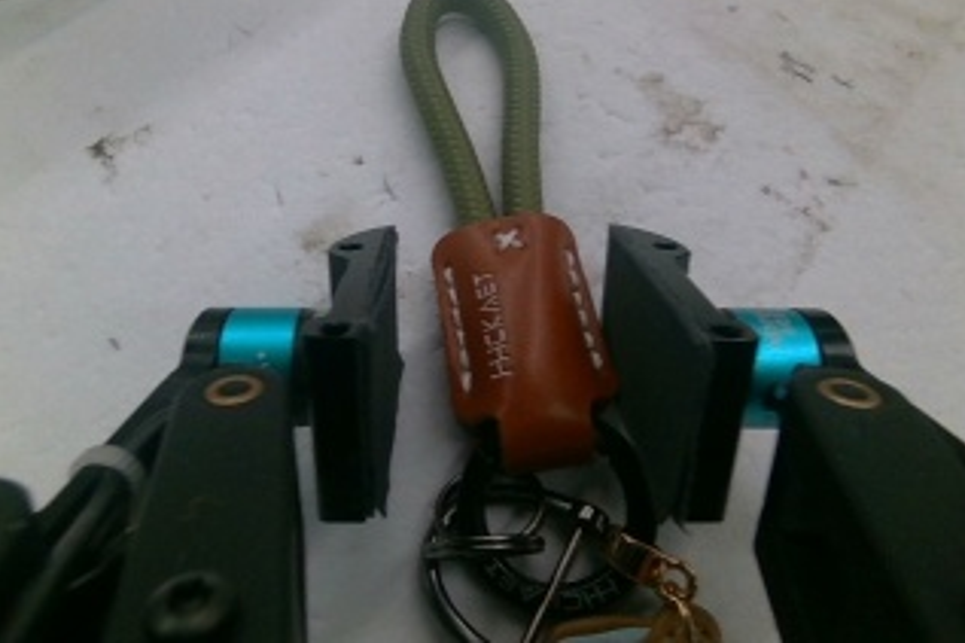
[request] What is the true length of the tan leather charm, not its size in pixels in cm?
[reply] 3.9
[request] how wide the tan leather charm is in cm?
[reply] 2.2
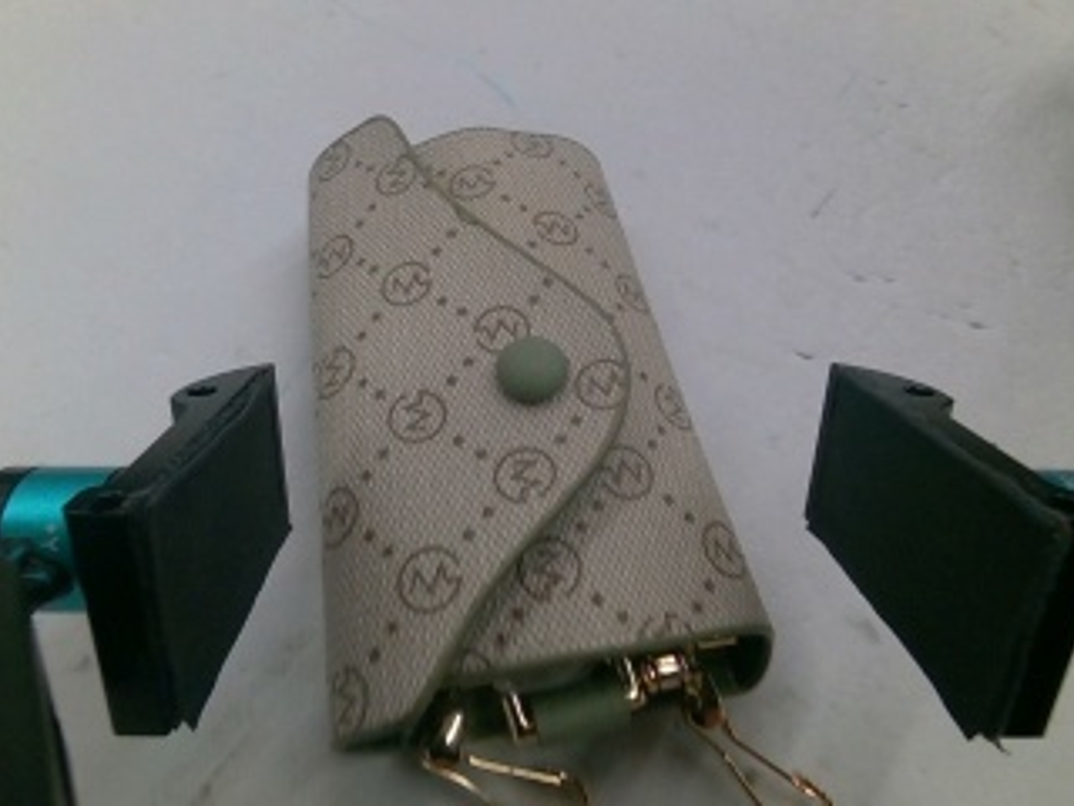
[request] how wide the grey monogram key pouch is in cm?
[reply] 5.6
